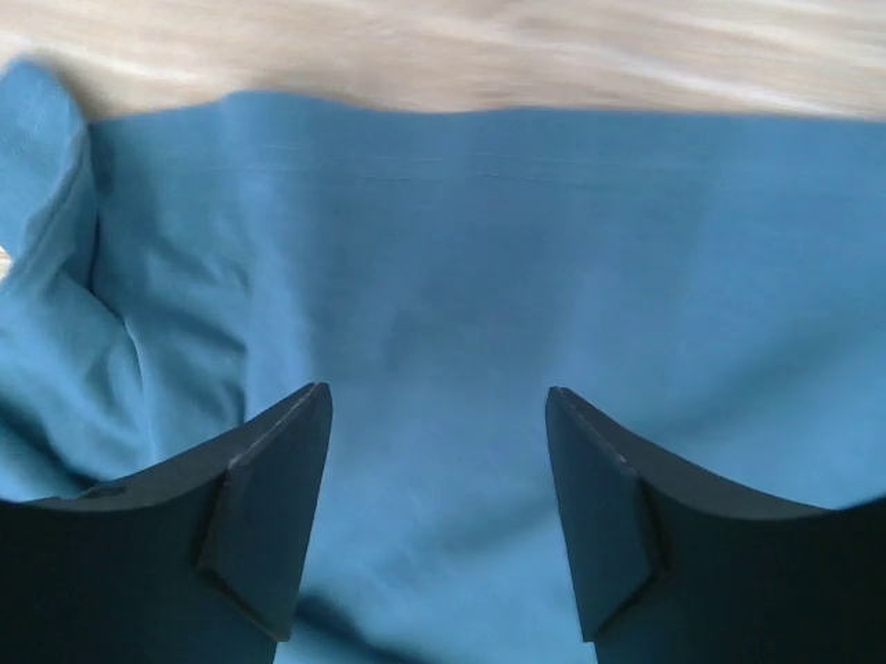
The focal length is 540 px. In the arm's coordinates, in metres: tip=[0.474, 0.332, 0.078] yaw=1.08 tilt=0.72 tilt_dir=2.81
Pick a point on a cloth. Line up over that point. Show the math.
Cloth: pixel (238, 249)
Going straight down, the gripper lands at: (457, 358)
Gap right in the picture ≈ -0.081 m
Gap up in the picture ≈ 0.039 m
Picture right, in the arm's axes = (cos(yaw), sin(yaw)) = (cos(1.08), sin(1.08)) = (0.471, 0.882)
Picture up, in the arm's axes = (-sin(yaw), cos(yaw)) = (-0.882, 0.471)
Move = gap right · picture right + gap up · picture up = -0.081 · (0.471, 0.882) + 0.039 · (-0.882, 0.471) = (-0.073, -0.053) m
Target = tip + move = (0.474, 0.332) + (-0.073, -0.053) = (0.401, 0.279) m
Length of the move = √((-0.073)² + (-0.053)²) = 0.090 m
Lined up to begin with (within 0.02 m)? 0.090 ≥ 0.02, so no
